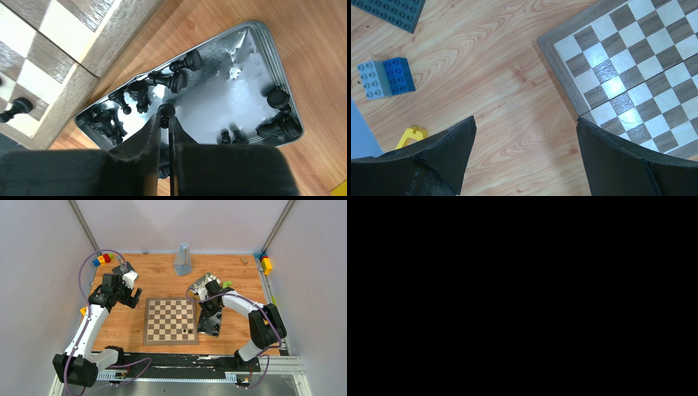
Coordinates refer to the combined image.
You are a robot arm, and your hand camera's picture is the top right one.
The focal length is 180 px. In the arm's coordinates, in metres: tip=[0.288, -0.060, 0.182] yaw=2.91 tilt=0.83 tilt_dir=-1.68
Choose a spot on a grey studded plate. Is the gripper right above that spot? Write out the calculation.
Grey studded plate: pixel (392, 12)
Going straight down, the gripper lands at: (537, 103)
Gap right in the picture ≈ -0.263 m
Gap up in the picture ≈ 0.159 m
Picture right, in the arm's axes = (cos(yaw), sin(yaw)) = (cos(2.91), sin(2.91)) = (-0.973, 0.230)
Picture up, in the arm's axes = (-sin(yaw), cos(yaw)) = (-0.230, -0.973)
Move = gap right · picture right + gap up · picture up = -0.263 · (-0.973, 0.230) + 0.159 · (-0.230, -0.973) = (0.219, -0.215) m
Goal = tip + move = (0.288, -0.060) + (0.219, -0.215) = (0.507, -0.275) m
Length of the move = √(0.219² + (-0.215)²) = 0.307 m
Lined up (within 0.02 m)? 0.307 ≥ 0.02, so no
